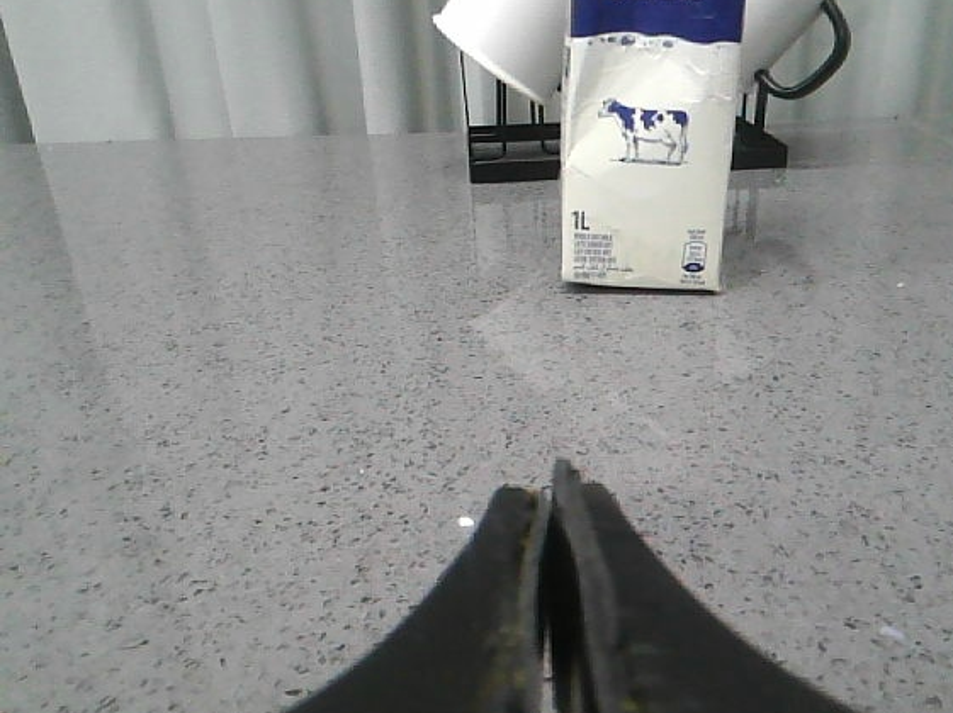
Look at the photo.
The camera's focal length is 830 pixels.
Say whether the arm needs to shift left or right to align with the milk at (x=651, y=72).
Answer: right
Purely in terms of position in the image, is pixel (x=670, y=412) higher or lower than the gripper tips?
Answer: higher
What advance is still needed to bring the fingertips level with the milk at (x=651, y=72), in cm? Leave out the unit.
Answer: 26.5
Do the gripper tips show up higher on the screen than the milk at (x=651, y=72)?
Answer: no
